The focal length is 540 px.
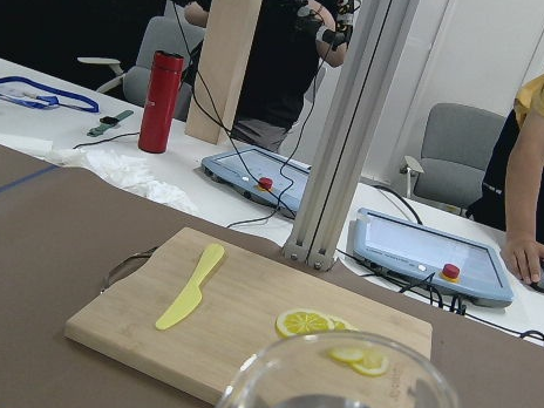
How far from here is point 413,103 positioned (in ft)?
8.08

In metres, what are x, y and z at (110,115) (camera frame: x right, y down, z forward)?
(-0.412, -0.227, 1.389)

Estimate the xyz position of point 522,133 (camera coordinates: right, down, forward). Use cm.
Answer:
(62.5, -17.7, 132.7)

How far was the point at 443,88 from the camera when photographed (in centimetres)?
240.9

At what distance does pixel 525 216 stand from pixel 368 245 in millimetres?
457

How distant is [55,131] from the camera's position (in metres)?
1.20

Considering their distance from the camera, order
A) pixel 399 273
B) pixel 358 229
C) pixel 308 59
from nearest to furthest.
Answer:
pixel 399 273, pixel 358 229, pixel 308 59

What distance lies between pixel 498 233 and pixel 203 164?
2.388 feet

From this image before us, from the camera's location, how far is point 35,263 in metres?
0.59

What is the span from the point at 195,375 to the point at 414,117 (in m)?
2.21

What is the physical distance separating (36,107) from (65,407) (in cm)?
103.5

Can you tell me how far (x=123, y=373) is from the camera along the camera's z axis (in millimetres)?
483

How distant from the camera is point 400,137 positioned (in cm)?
253.1

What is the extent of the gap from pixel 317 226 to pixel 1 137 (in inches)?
29.11

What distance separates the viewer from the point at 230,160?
1.23 m

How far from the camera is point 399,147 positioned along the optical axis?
8.363 feet

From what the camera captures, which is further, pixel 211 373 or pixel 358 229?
pixel 358 229

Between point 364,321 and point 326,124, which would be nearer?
point 364,321

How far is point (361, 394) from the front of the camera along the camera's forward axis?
0.28 meters

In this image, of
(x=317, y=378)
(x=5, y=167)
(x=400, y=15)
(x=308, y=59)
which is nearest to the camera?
(x=317, y=378)

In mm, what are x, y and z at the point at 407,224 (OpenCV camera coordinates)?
(285, 43, 1135)

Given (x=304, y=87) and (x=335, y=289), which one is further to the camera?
(x=304, y=87)

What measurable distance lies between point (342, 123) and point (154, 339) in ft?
1.05
